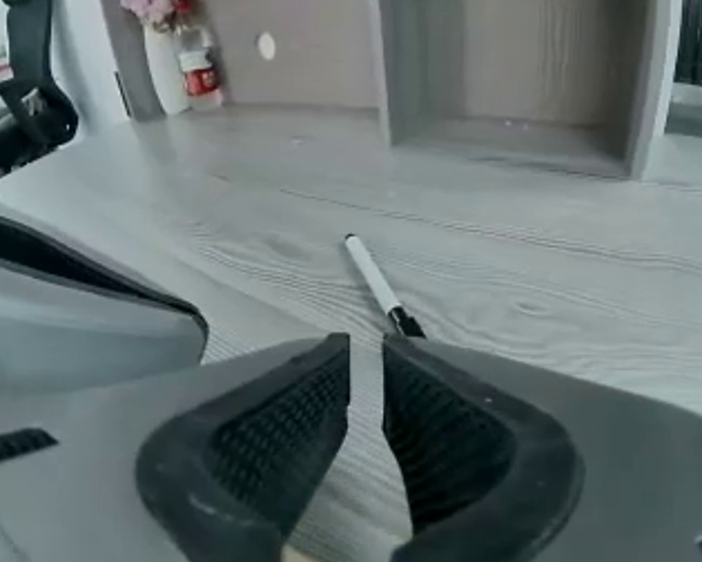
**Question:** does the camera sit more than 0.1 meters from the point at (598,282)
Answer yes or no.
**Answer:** yes

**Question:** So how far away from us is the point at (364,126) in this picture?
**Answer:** approx. 0.401 meters

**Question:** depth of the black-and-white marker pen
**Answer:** approx. 0.195 meters

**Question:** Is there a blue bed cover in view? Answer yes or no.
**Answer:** no

